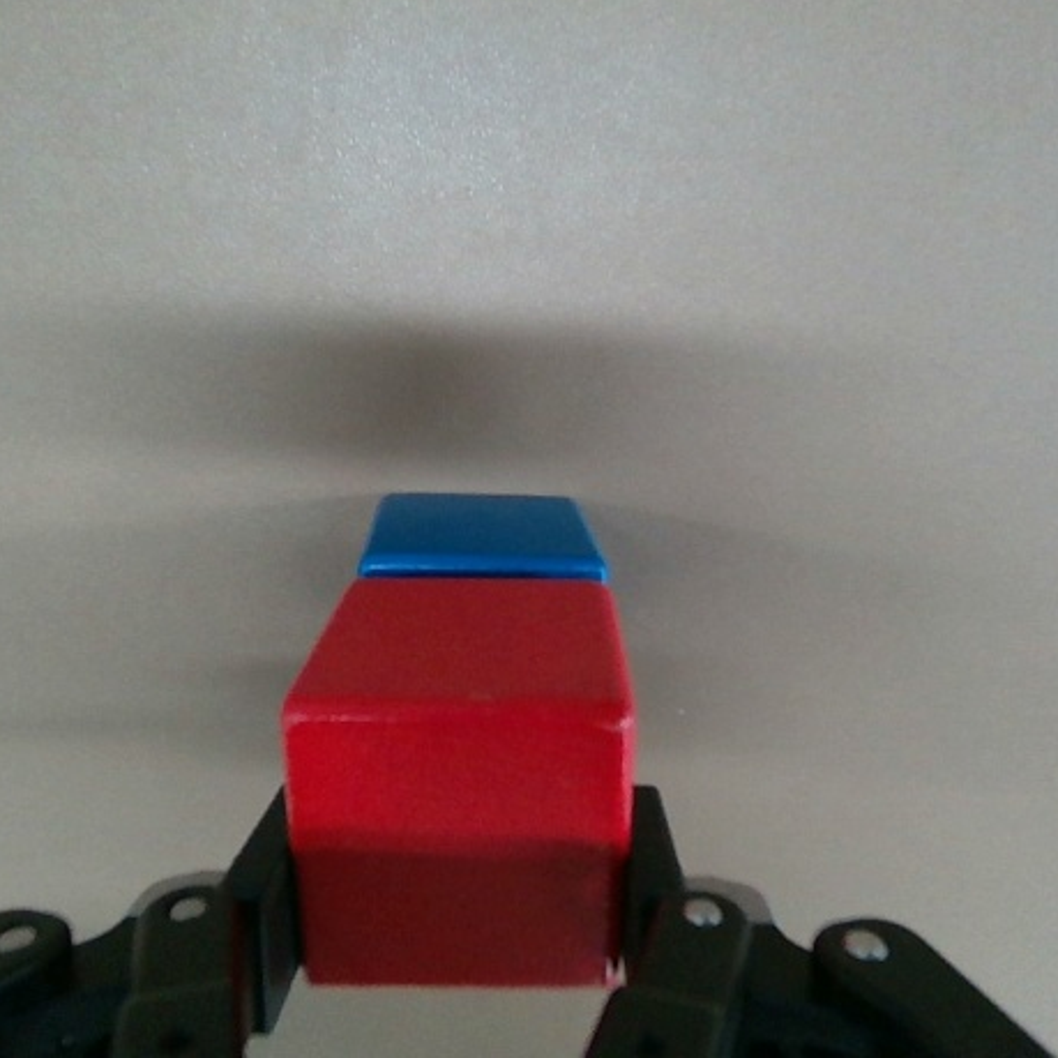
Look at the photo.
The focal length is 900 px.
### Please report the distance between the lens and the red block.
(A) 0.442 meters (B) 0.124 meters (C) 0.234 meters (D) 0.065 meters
(B) 0.124 meters

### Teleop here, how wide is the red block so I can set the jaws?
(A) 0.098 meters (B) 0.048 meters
(B) 0.048 meters

